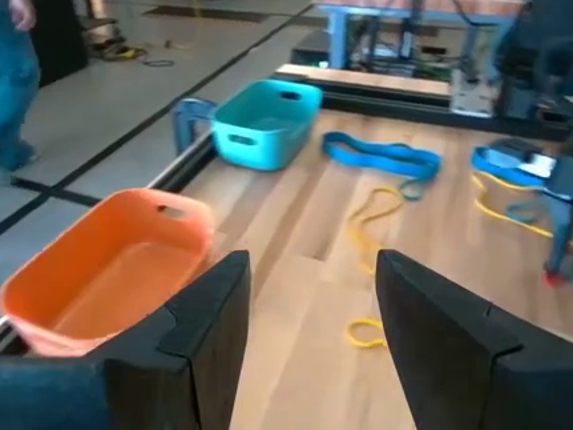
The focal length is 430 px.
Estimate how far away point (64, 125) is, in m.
2.615
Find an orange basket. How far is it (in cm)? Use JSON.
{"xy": [126, 257], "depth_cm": 39.2}
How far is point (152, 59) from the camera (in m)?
3.617
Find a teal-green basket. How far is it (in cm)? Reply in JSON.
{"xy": [281, 111], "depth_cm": 61.8}
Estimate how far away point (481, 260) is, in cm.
39.5
